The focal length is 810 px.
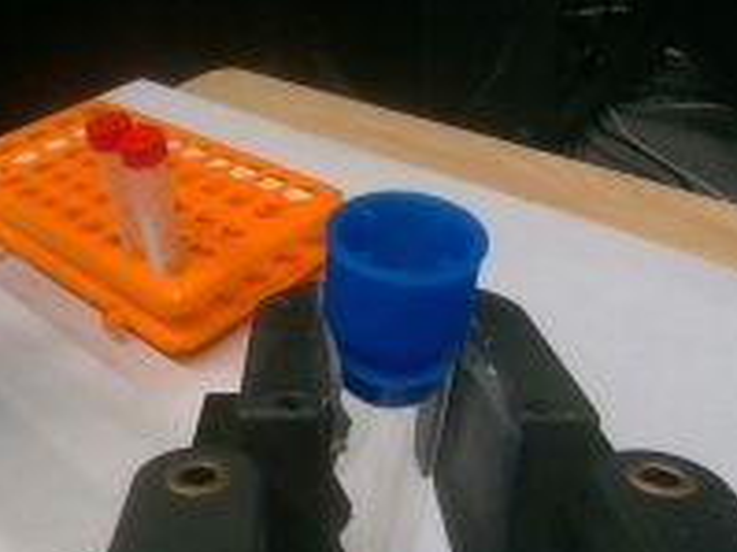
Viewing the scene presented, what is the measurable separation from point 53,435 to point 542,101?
1.53 metres

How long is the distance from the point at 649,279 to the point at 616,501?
1.269 ft

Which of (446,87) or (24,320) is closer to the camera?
(24,320)

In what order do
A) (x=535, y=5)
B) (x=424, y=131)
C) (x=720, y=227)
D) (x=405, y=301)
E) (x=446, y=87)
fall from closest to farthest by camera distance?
1. (x=405, y=301)
2. (x=720, y=227)
3. (x=424, y=131)
4. (x=535, y=5)
5. (x=446, y=87)

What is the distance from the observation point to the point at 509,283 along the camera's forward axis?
435 mm

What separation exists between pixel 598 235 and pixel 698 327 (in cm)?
8.9

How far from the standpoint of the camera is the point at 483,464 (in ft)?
0.26

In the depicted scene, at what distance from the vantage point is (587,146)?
1903mm

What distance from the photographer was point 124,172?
35.3cm

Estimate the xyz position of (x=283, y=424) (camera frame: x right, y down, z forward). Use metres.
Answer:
(-0.008, 0.013, 0.071)

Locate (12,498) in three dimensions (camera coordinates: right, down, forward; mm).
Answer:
(-151, 95, 328)

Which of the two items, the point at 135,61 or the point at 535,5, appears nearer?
the point at 135,61

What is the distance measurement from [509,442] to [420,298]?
1.6 cm

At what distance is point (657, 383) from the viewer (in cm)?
36.7

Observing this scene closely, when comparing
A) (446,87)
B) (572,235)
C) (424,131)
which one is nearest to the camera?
(572,235)

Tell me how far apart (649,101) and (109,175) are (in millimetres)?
1931

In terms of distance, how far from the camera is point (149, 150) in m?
0.33

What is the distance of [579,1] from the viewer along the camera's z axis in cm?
178.4

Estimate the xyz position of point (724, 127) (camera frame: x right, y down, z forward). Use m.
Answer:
(0.807, -0.337, 1.921)

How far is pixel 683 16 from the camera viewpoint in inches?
80.30

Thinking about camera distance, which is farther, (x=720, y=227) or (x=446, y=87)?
(x=446, y=87)

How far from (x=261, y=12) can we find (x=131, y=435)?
5.052ft

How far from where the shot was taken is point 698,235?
19.51 inches
